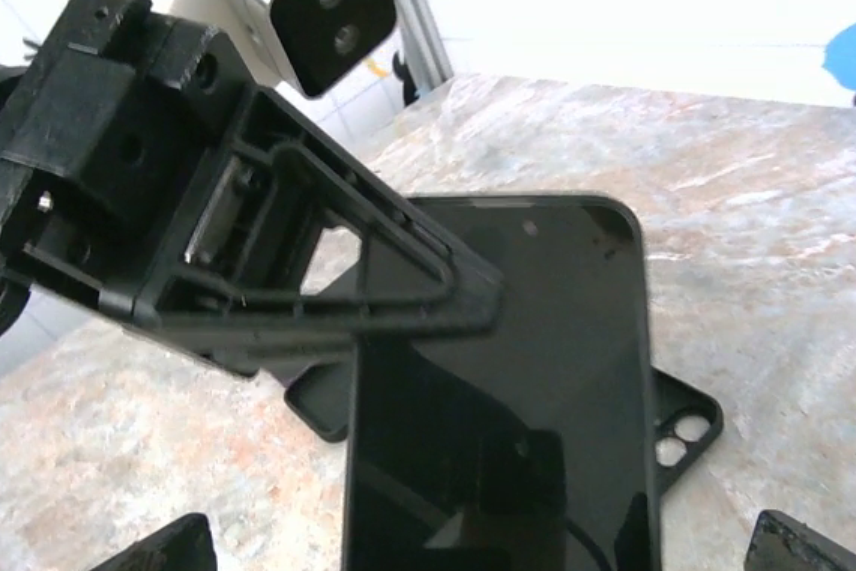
<question>I need the approach-axis distance from the fingertips to the phone case at pixel (690, 421).</question>
<answer>About 17.5 centimeters</answer>
<question>Does reaching the phone case at pixel (690, 421) mean moving the hand left or right?</question>
<answer>Right</answer>
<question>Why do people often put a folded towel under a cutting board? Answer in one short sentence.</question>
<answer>It keeps the board from sliding around while they chop.</answer>
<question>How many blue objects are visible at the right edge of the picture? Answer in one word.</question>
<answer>One</answer>
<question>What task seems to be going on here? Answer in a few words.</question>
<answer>Putting a phone in its case</answer>
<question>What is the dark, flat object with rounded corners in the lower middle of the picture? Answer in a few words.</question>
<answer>A black smartphone</answer>
